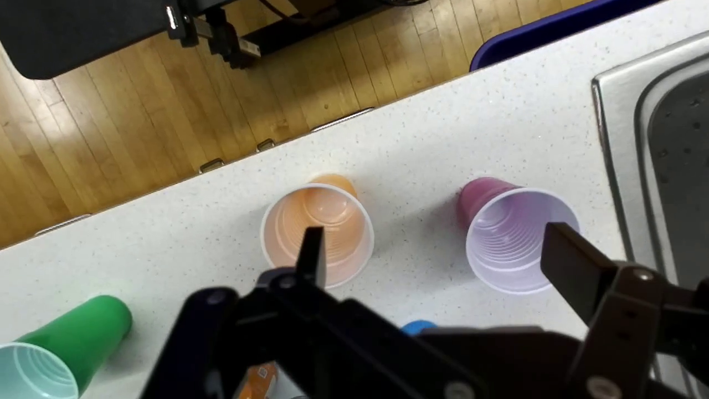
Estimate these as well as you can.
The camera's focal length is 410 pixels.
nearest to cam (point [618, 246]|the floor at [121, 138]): point [618, 246]
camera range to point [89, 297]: 47 cm
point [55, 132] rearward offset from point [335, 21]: 22 cm
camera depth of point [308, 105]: 137 cm
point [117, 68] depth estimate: 134 cm
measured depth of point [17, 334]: 49 cm
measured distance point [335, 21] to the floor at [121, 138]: 85 cm
